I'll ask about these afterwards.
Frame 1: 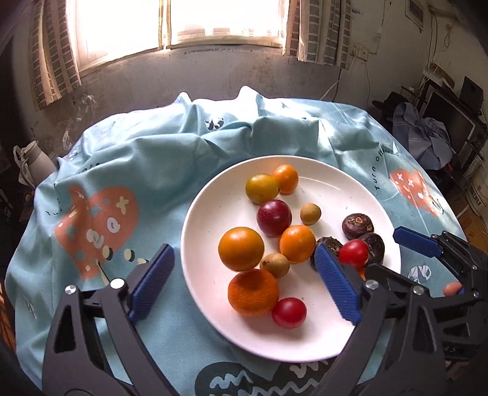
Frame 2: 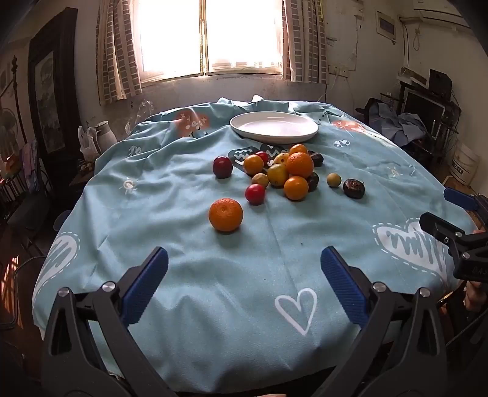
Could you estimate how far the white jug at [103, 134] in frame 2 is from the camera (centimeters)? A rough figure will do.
81 centimetres
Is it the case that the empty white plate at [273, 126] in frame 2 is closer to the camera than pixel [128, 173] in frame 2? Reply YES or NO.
NO
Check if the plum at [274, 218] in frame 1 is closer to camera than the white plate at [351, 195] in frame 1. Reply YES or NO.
YES
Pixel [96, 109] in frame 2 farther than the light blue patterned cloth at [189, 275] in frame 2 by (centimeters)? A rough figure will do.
85 centimetres
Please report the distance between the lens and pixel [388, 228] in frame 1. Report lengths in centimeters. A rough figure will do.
19 centimetres
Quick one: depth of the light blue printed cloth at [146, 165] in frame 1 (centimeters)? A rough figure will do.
22 centimetres
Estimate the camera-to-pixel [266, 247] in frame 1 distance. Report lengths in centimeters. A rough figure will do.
20 centimetres
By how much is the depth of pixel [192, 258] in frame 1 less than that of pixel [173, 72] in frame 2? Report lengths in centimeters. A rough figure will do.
86 centimetres
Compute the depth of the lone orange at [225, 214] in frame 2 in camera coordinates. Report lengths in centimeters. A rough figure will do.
23 centimetres
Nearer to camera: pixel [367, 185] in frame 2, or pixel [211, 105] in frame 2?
pixel [367, 185] in frame 2
